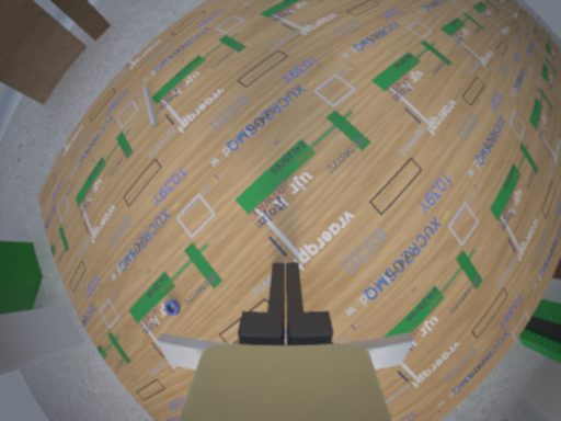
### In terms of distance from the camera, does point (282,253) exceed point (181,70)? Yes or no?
No

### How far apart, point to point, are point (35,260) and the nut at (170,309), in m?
Point (35,260) and the nut at (170,309) sit about 2.064 meters from each other.

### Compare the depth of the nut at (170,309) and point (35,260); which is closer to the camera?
Weighing the nut at (170,309) against point (35,260) for camera distance, the nearer is the nut at (170,309).

